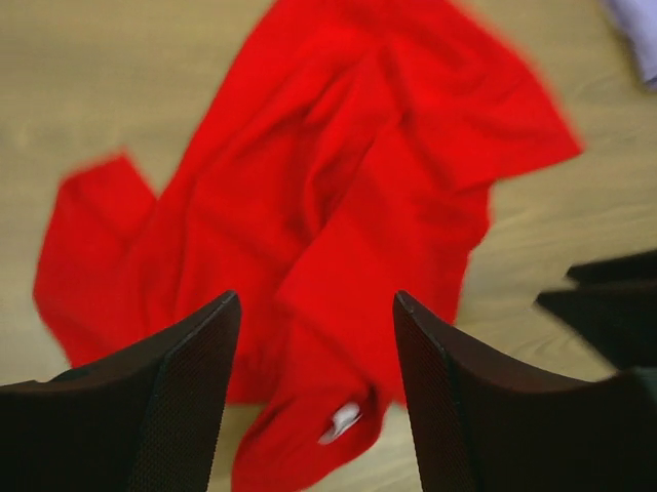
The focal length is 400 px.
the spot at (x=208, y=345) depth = 11.3 centimetres.
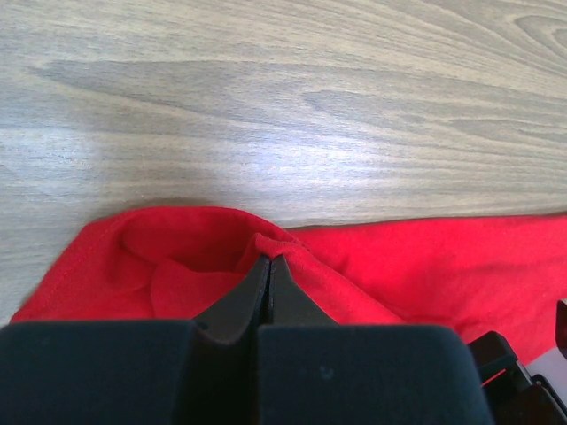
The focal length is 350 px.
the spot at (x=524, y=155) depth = 27.6 centimetres.
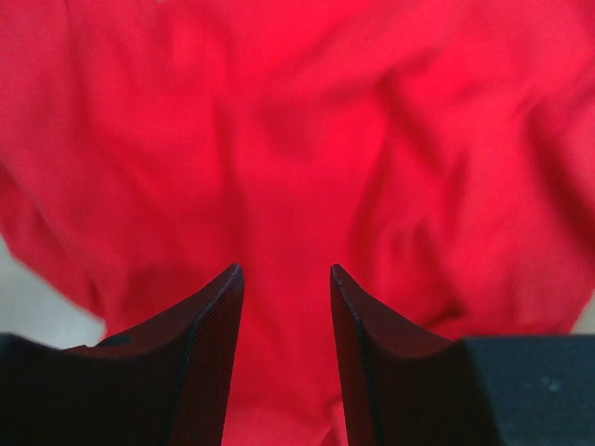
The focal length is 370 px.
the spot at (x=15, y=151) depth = 18.7 centimetres.
